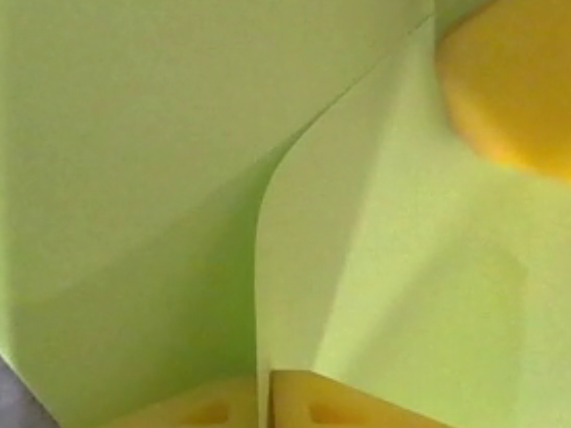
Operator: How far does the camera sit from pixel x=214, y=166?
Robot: 9.1 cm
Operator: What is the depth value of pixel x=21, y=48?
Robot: 7.9 cm
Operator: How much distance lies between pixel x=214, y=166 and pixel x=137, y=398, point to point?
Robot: 2.6 cm
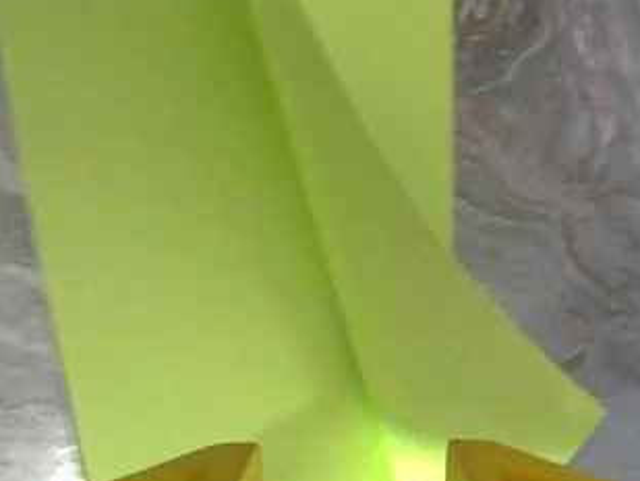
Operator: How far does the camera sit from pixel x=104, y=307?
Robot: 14.4 cm
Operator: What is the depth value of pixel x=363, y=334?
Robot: 18.3 cm
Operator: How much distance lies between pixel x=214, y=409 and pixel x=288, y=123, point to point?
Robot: 5.9 cm
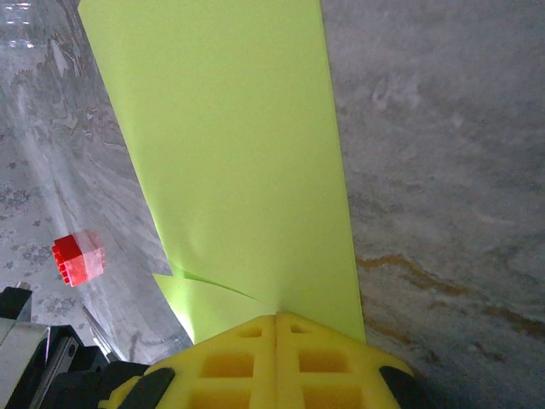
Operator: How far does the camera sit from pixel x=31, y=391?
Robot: 14.9 cm
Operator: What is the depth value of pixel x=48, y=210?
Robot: 49.8 cm
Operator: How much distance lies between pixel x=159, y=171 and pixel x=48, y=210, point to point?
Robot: 47.8 cm
